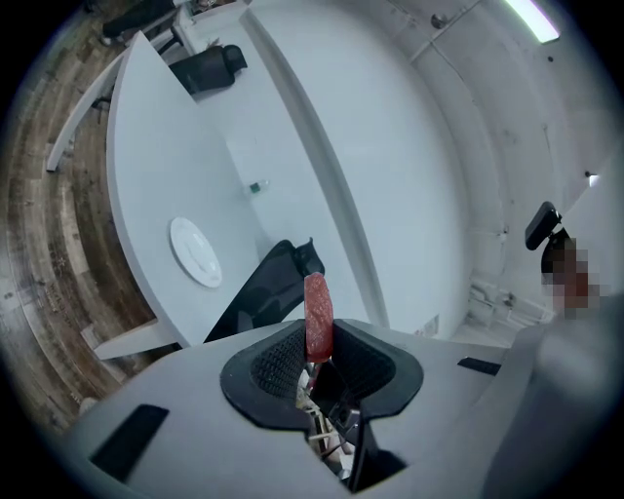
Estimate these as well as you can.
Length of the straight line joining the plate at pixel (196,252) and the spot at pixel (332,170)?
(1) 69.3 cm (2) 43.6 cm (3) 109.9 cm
(3)

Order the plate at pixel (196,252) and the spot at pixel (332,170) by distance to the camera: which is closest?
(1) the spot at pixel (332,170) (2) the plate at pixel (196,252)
(2)

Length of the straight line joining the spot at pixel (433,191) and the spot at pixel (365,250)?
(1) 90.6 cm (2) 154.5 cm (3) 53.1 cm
(1)

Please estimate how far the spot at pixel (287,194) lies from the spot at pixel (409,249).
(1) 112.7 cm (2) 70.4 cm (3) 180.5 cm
(1)

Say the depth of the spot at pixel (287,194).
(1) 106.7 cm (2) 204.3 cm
(1)

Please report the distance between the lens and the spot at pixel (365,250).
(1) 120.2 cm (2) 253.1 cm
(1)

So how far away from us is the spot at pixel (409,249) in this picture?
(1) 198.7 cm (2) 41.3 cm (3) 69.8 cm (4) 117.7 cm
(4)

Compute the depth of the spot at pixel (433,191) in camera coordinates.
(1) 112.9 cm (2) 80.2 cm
(1)

